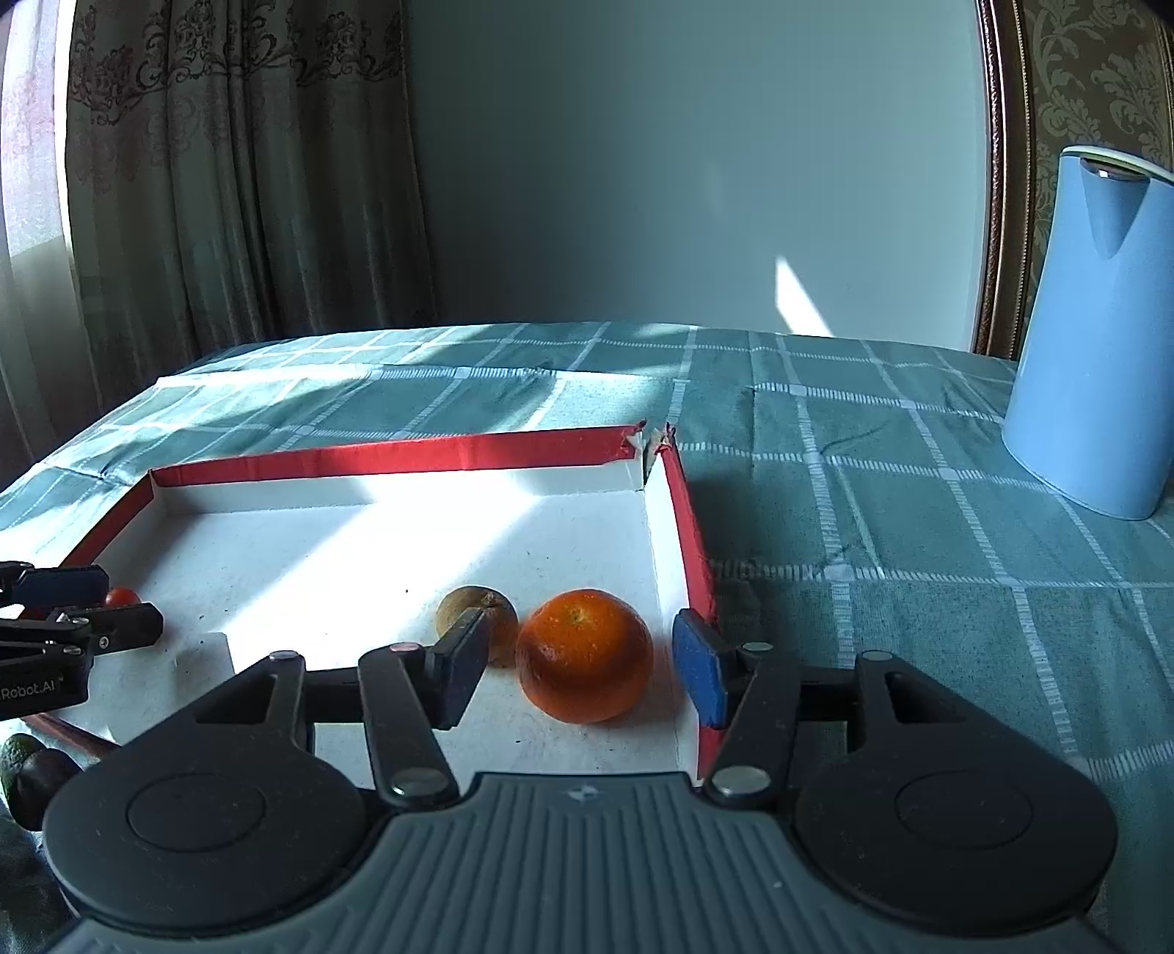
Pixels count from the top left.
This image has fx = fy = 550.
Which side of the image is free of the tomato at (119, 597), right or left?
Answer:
Right.
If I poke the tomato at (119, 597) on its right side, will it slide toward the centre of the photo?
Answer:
No.
